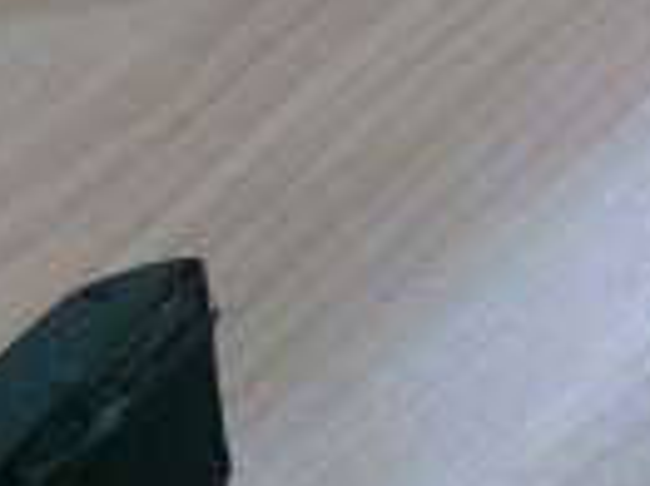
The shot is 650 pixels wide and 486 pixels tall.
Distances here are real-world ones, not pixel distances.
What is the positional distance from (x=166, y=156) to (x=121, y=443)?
0.136m

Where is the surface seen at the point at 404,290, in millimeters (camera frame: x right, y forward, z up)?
(15, 194, -9)

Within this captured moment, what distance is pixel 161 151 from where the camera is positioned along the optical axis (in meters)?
0.220

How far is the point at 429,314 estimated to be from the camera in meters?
0.190

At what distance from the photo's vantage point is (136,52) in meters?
0.235

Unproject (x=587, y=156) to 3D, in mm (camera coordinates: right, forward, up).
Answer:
(50, 200, 17)

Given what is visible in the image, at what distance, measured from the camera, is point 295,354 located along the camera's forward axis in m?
0.192

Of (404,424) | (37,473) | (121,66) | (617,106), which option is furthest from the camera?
(121,66)

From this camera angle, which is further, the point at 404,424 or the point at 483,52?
the point at 483,52

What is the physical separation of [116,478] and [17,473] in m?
0.012

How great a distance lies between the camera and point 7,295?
21.0 centimetres

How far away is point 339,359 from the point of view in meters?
0.189

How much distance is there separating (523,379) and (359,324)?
0.102ft

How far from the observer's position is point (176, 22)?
0.237 meters

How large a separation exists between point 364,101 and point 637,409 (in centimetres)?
8.3

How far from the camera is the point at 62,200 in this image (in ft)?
0.717

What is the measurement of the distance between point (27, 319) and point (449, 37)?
0.097 metres

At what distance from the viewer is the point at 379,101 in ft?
0.708

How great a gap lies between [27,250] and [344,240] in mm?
59

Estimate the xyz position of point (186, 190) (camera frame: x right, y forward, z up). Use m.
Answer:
(-0.025, 0.214, 0.009)

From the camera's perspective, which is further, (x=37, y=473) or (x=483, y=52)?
(x=483, y=52)

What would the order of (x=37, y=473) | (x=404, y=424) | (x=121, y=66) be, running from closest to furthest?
(x=37, y=473)
(x=404, y=424)
(x=121, y=66)
